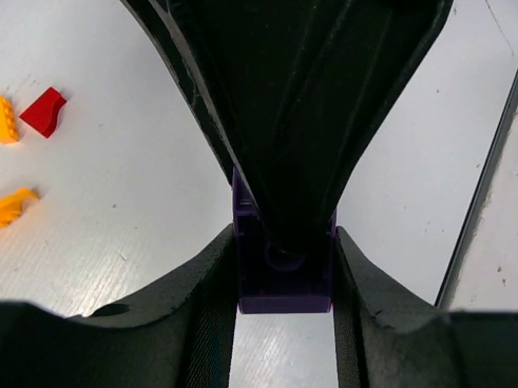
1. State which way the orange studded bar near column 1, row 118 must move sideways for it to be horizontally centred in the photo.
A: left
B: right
B
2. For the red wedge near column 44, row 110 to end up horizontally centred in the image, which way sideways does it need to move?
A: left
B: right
B
